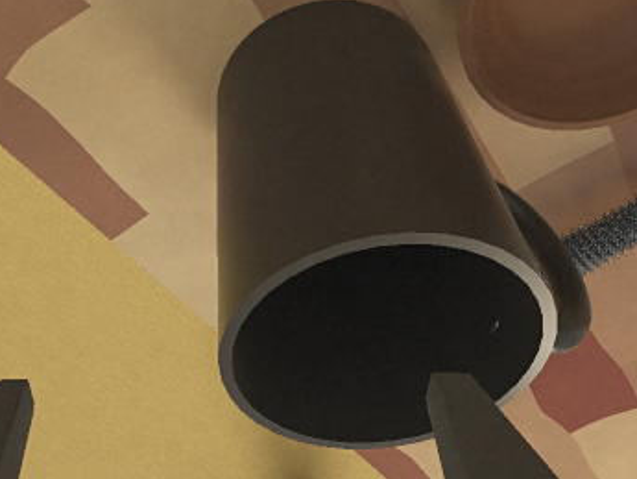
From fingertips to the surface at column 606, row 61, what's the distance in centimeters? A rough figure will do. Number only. 18
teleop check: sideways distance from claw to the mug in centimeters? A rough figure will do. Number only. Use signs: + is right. +3
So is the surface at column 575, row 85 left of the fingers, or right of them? right
